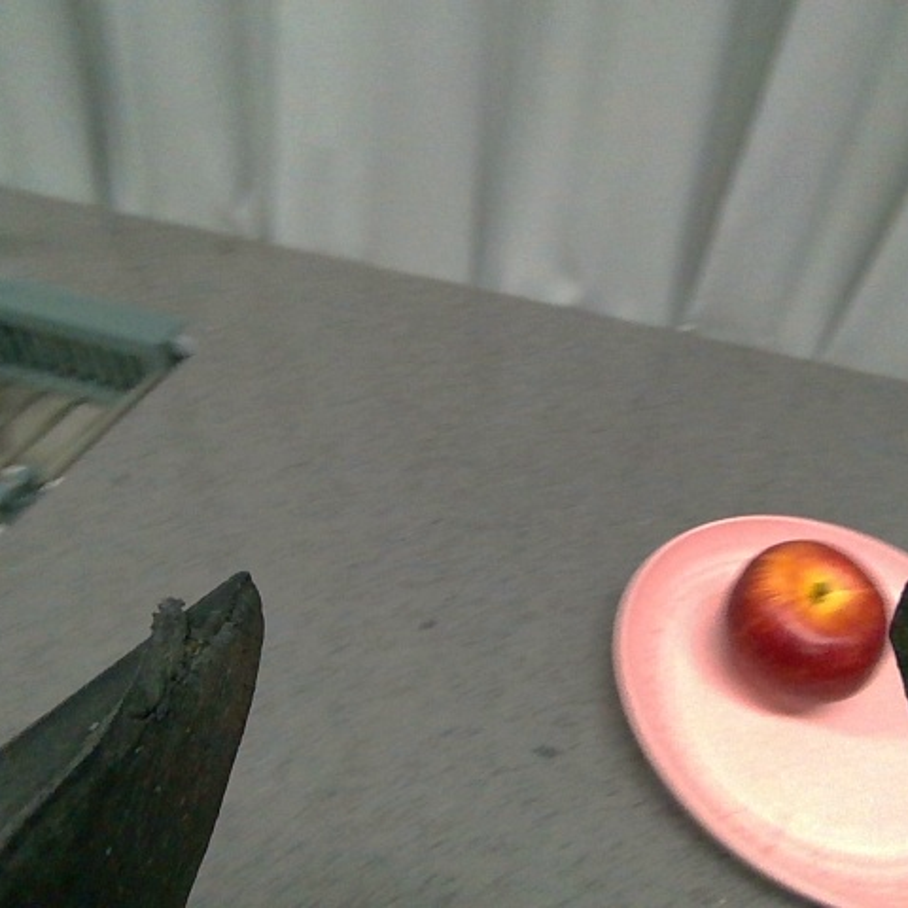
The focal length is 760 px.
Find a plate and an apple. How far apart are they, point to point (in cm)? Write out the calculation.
Plate: pixel (818, 795), depth ≈ 35.9 cm
Apple: pixel (806, 613), depth ≈ 35.7 cm
Gap across the image ≈ 8.8 cm
Depth gap = 35.9 − 35.7 = 0.2 cm
Distance = √(gap across the image² + depth gap²) = √(8.8² + 0.2²) = 8.8 cm
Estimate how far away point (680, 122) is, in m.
0.582
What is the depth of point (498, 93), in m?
0.613
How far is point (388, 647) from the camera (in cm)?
40.5
